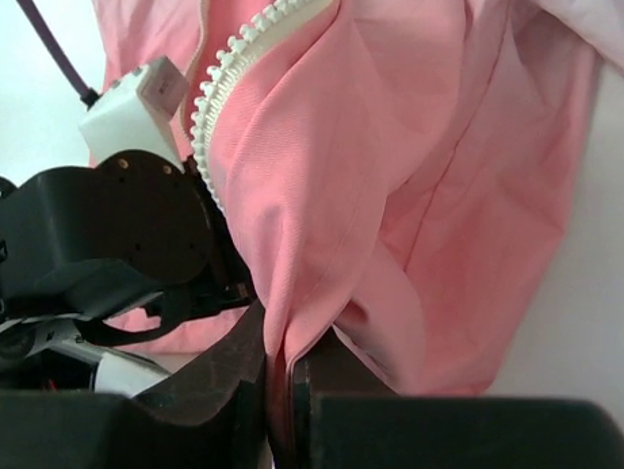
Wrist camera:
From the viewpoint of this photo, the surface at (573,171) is 33.1cm away.
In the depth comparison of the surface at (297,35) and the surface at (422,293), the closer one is the surface at (297,35).
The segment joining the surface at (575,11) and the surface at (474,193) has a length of 12.2cm.
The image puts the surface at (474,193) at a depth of 34.2cm.
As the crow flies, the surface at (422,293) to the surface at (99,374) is 35.8cm.
